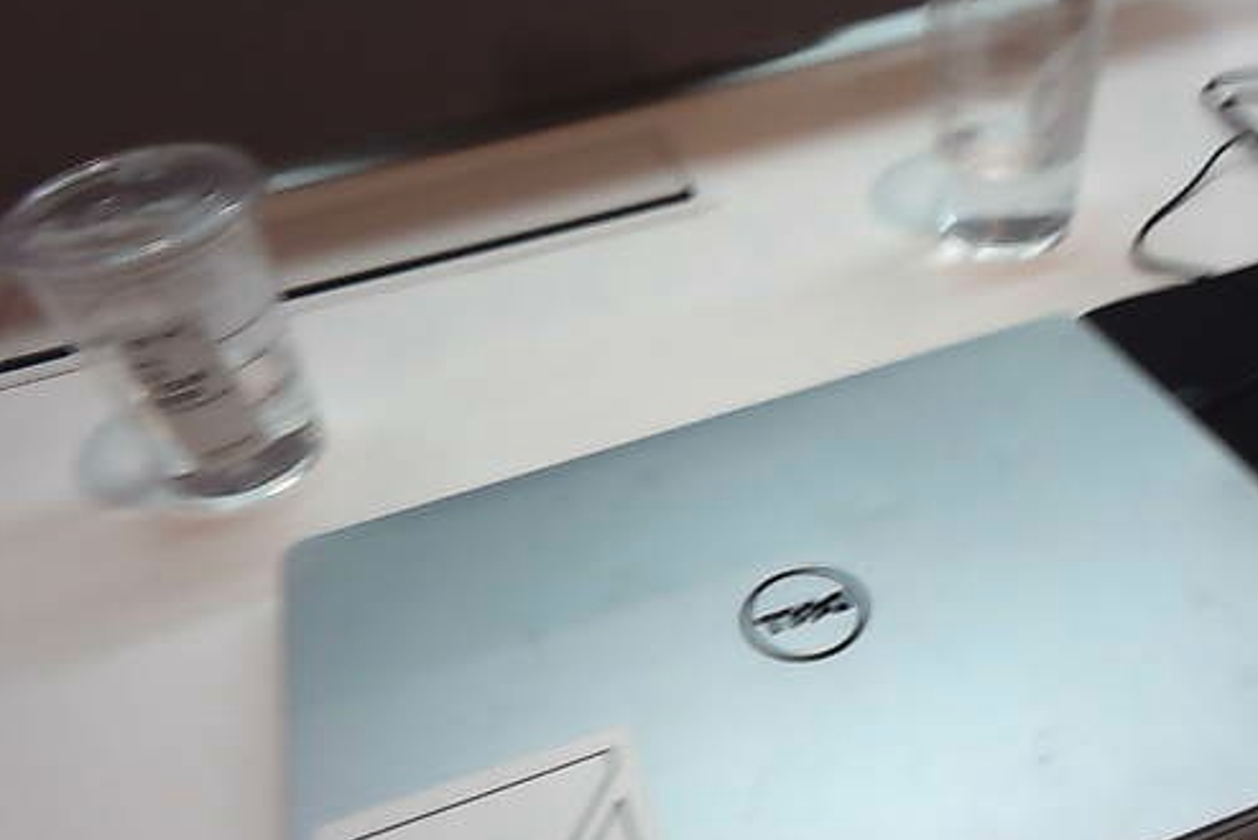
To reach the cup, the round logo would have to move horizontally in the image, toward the left.
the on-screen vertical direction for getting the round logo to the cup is up
